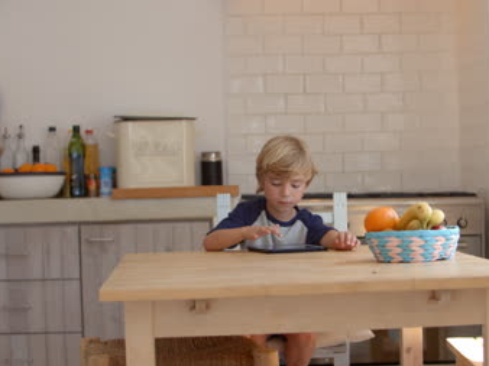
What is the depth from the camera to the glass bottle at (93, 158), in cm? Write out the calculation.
Edge pixels: (91, 129), (93, 196)
Physical size across the view: about 36.0 cm
Size in the image = sqrt((93 - 91)^2 + (196 - 129)^2) = 67 px
Focal length: about 850 px
Depth = focal length * physical size / size in the image = 850 * 36.0 / 67 = 456.7 cm
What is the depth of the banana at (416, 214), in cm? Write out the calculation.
Edge pixels: (426, 202), (404, 229)
Physical size across the view: about 8.8 cm
Size in the image = sqrt((426 - 404)^2 + (229 - 202)^2) = 35 px
Depth = focal length * physical size / size in the image = 850 * 8.8 / 35 = 213.7 cm
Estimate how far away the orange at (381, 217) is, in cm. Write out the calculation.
Edge pixels: (364, 219), (399, 219)
Physical size across the view: about 9.4 cm
Size in the image = 399 - 364 = 35 px
Depth = focal length * physical size / size in the image = 850 * 9.4 / 35 = 228.3 cm
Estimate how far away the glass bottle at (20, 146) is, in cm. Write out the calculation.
Edge pixels: (20, 124), (20, 166)
Physical size across the view: about 22.6 cm
Size in the image = 166 - 124 = 42 px
Depth = focal length * physical size / size in the image = 850 * 22.6 / 42 = 457.4 cm
